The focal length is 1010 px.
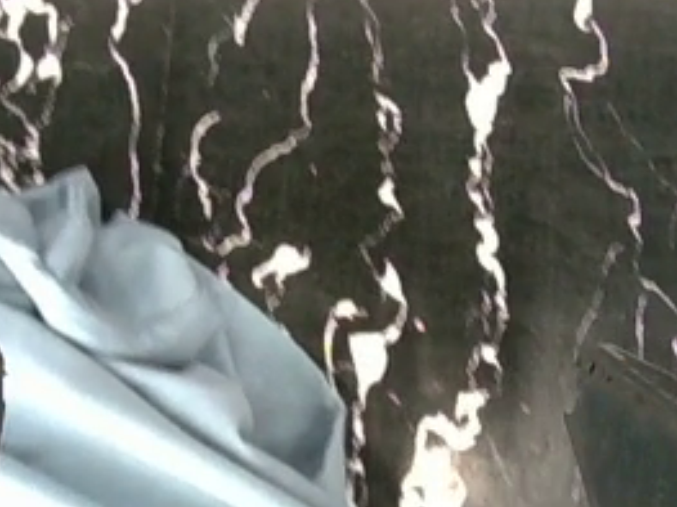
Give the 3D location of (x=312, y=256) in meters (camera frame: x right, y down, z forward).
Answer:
(-0.010, 0.001, 0.391)

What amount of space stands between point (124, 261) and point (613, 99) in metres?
0.195

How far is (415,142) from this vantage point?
0.393 m

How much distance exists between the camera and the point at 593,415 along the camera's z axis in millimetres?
144

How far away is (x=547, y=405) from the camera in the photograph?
0.383 meters

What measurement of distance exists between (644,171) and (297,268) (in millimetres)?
137

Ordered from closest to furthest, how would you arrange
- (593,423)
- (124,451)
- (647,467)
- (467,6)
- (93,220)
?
(647,467) < (593,423) < (124,451) < (93,220) < (467,6)

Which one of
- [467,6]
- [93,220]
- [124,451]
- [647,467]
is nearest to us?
[647,467]

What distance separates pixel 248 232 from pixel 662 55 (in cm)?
17.3

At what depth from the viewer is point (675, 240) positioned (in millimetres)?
385

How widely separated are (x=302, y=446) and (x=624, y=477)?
25.4cm

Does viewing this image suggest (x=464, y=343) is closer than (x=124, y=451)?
No

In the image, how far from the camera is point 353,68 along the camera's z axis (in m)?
0.396

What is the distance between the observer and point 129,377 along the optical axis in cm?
32.8

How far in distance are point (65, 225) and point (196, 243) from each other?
0.232 ft

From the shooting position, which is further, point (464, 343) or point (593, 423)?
point (464, 343)

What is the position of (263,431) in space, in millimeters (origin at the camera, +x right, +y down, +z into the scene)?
(-28, 66, 374)

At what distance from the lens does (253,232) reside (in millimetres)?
393

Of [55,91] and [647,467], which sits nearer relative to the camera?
[647,467]

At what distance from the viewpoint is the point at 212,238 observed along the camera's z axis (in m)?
0.393

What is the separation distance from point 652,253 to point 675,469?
0.286 m

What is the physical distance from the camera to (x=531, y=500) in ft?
1.249

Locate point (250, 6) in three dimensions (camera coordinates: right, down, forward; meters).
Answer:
(-0.035, -0.099, 0.400)
